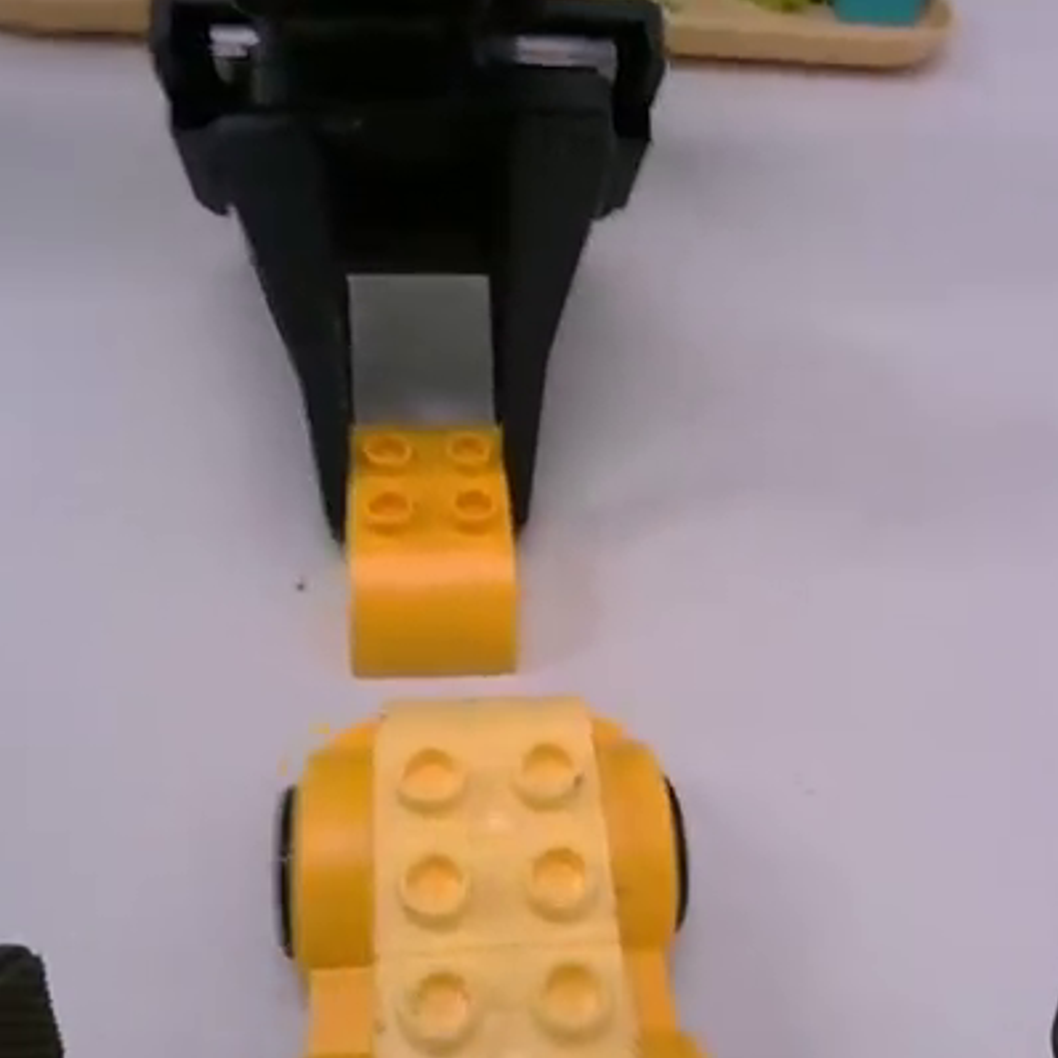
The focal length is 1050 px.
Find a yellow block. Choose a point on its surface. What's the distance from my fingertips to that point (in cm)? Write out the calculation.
Where the fingertips would meet: pixel (553, 1000), depth ≈ 9.5 cm
Yellow block: pixel (431, 564), depth ≈ 19.5 cm
Ahead = object depth - fingertip depth = 19.5 - 9.5 = 10.0 cm
Right of the fingertips ≈ -2.2 cm
Down from the fingertips ≈ -4.5 cm
Total distance = sqrt(ahead^2 + right^2 + down^2) = sqrt(10.0^2 + (-2.2)^2 + (-4.5)^2) = 11.2 cm
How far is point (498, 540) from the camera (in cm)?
19.8
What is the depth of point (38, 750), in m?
0.19
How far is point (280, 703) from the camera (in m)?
0.20
